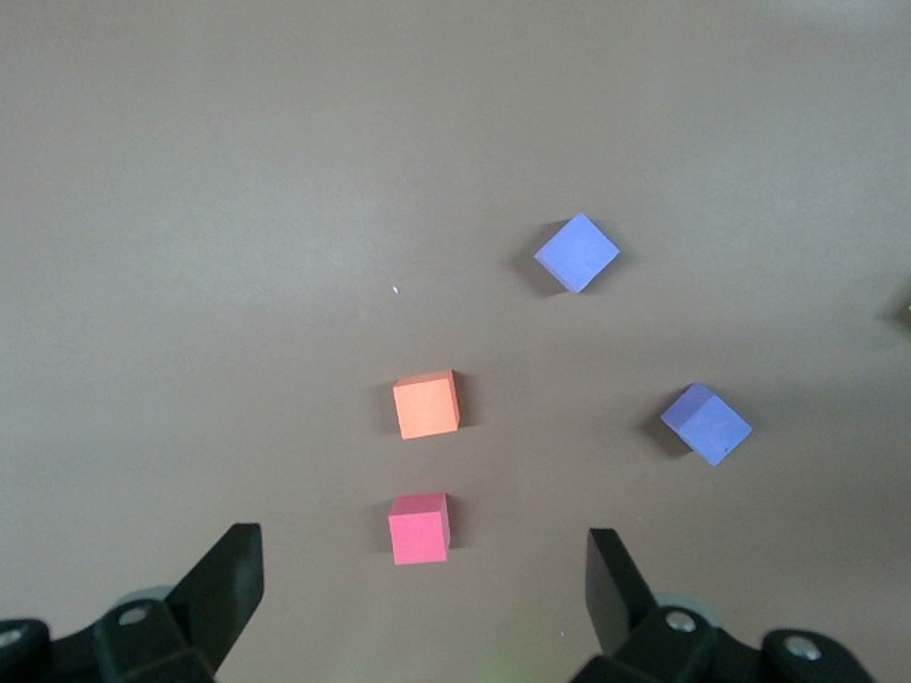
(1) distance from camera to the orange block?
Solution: 60.3 cm
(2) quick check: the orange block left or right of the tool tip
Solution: left
